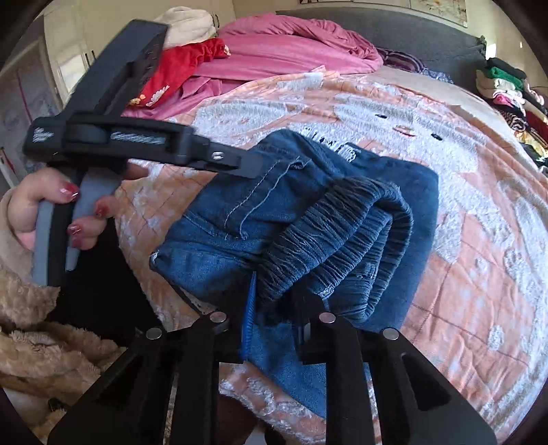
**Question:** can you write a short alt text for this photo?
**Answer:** a hand holds a black gripper tool over a piece of dark blue clothing on a patterned bed.

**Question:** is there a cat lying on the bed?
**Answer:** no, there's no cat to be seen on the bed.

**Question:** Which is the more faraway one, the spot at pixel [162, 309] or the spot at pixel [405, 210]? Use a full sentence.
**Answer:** In terms of distance to the camera, between the spot at pixel [162, 309] and the spot at pixel [405, 210] the larger belongs to the spot at pixel [162, 309].

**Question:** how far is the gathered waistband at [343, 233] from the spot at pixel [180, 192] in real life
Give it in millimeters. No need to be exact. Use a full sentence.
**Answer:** A string stretched from the spot at pixel [180, 192] to the gathered waistband at [343, 233] would measure 211 millimeters.

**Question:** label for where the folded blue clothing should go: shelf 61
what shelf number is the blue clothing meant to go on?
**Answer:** it's meant to go on shelf 61.

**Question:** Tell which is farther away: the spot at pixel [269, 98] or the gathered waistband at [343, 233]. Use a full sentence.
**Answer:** When the spot at pixel [269, 98] and the gathered waistband at [343, 233] are compared by camera distance, the farther is the spot at pixel [269, 98].

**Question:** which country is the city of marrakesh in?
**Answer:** marrakesh is in morocco.

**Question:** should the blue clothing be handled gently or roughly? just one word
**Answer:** gently

